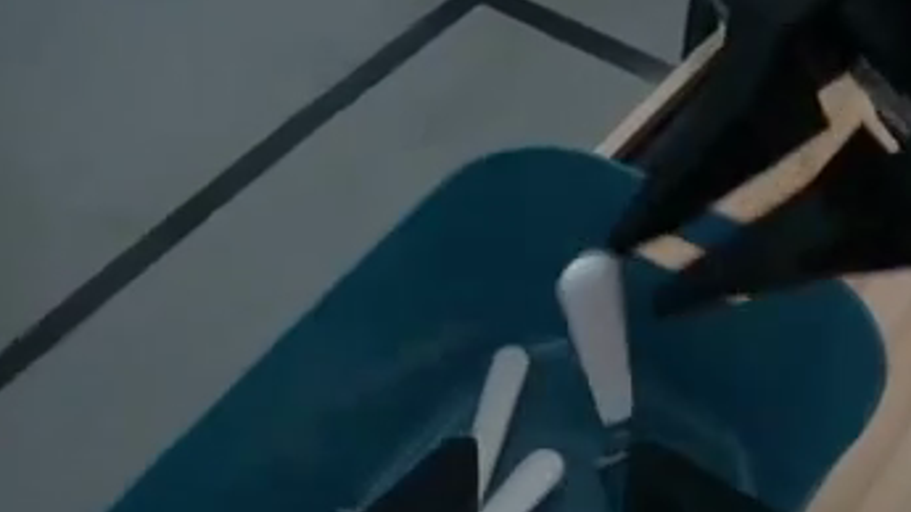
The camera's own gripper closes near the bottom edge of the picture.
Must the end effector translate rightward to align with the blue bin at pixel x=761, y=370? -> Yes.
How far in front of the tool tip does the blue bin sit along the approach axis, ignoring sideways offset? (in meters) -> Something like 0.248 m.
